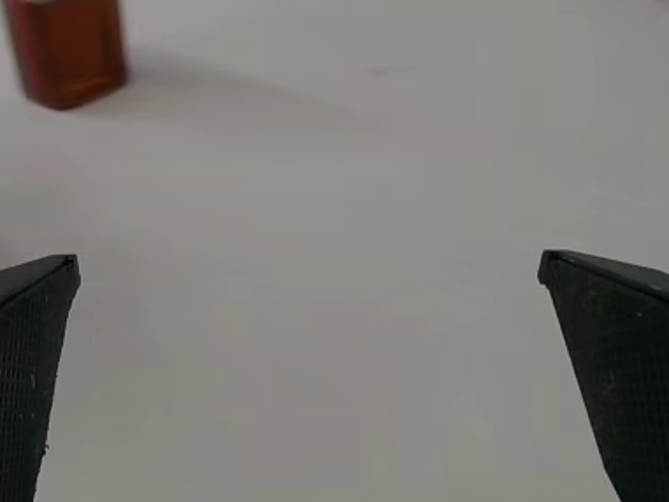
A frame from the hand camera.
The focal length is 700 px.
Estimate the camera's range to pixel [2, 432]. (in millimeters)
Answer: The camera is 69 millimeters from pixel [2, 432].
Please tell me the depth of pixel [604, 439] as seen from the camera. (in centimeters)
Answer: Estimated at 9.2 centimeters.
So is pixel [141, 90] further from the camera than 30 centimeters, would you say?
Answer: yes
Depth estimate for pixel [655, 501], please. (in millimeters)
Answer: About 82 millimeters.
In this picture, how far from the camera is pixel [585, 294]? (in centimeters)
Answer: 9.6 centimeters or so.
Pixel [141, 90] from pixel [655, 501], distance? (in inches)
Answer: Around 14.5 inches.
